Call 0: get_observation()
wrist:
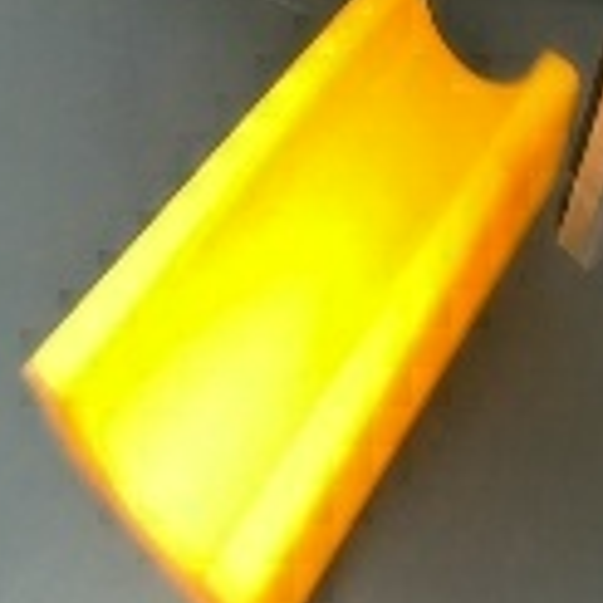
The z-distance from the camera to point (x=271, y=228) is 14.8 cm.
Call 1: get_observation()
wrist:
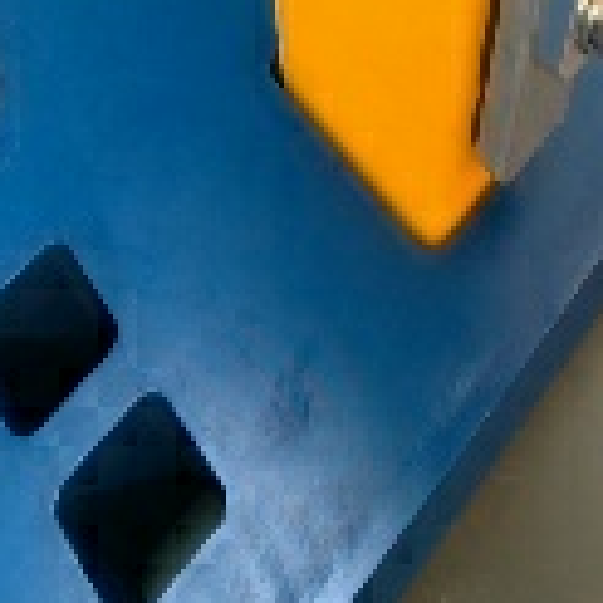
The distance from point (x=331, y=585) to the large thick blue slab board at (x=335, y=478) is 1.3 cm.
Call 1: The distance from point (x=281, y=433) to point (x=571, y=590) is 7.7 cm.
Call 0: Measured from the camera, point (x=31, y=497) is 14.8 cm away.
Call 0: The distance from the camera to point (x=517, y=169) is 14.2 cm.
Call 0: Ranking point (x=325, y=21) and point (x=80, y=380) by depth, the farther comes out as point (x=325, y=21).
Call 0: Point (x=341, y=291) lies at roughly 14.3 cm from the camera.
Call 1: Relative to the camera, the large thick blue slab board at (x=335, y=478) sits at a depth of 13.5 cm.
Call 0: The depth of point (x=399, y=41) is 16.5 cm.
